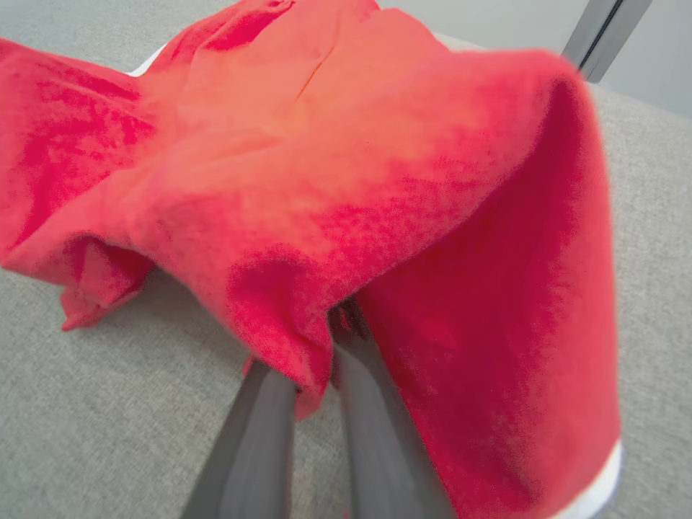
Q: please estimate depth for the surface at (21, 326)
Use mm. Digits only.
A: 145
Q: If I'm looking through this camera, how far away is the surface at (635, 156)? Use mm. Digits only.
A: 244
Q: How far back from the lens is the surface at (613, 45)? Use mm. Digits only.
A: 572
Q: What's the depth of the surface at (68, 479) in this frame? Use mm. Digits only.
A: 122
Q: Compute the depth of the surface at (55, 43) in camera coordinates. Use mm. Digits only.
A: 268
